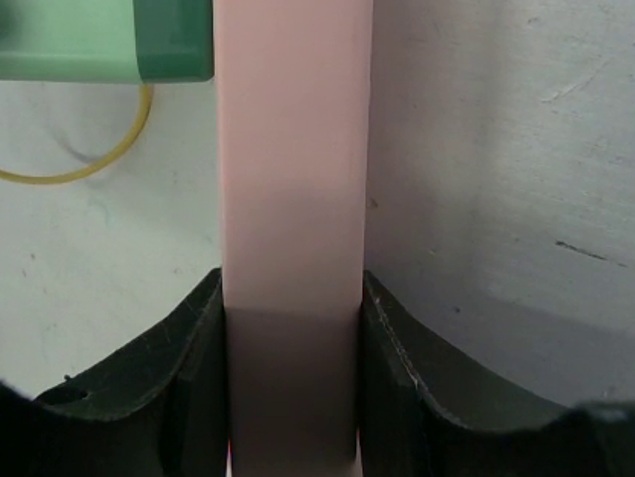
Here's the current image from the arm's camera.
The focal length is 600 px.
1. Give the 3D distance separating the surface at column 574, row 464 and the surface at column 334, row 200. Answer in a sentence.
That's roughly 7.3 cm.
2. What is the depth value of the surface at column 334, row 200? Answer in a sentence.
It's about 10.7 cm away.
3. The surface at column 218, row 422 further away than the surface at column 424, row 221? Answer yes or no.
No.
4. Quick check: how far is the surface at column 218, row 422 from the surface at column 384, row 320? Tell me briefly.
Roughly 3.7 cm.
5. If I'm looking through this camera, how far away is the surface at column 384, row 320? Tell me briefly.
10.9 cm from the camera.
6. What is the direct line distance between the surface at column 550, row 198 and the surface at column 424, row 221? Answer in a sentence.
That's roughly 2.8 cm.
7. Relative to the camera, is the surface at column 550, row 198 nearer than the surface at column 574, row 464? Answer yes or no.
No.
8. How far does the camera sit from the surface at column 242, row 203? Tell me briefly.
Somewhere near 10.6 cm.
